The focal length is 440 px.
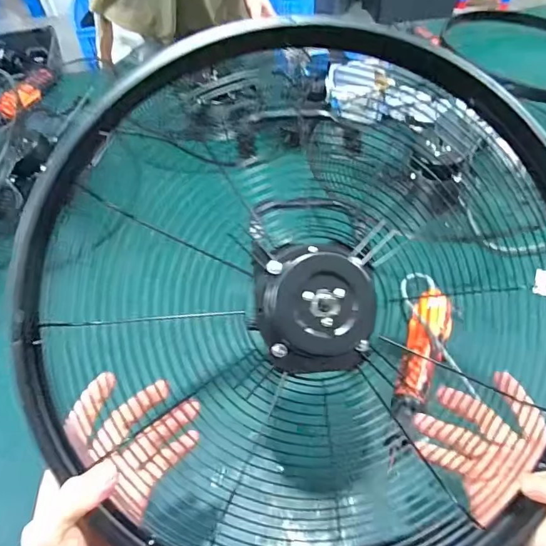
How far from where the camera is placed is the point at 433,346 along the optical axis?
1.846 feet

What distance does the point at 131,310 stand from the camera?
37.8 centimetres

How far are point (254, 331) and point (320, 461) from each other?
0.415ft

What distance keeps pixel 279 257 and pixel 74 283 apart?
0.17 meters

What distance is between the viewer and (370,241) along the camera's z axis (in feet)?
1.34

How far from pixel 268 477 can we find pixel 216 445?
5.2cm

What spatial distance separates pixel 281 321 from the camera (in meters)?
0.36

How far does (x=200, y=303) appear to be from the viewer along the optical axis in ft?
1.27

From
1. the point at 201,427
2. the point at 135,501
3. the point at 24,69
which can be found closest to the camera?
the point at 135,501

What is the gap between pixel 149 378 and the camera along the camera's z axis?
1.237 ft

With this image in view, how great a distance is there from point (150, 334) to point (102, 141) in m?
0.16

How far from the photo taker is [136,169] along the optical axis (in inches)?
14.87

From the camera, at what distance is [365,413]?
38.2cm

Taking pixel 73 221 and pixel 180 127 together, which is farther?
pixel 180 127

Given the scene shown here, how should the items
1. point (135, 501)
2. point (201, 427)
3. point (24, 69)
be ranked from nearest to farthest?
point (135, 501)
point (201, 427)
point (24, 69)

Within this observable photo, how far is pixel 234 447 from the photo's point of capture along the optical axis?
373 mm

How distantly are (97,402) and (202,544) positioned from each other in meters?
0.14

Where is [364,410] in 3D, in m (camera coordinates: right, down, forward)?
(0.082, 0.122, 0.383)

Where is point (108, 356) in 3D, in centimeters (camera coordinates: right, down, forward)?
(-13.9, 7.1, 37.3)

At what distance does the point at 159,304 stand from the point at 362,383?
0.19 meters

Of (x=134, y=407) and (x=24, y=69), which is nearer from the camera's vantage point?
(x=134, y=407)

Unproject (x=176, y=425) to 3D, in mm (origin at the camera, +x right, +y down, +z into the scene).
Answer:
(-82, 130, 371)
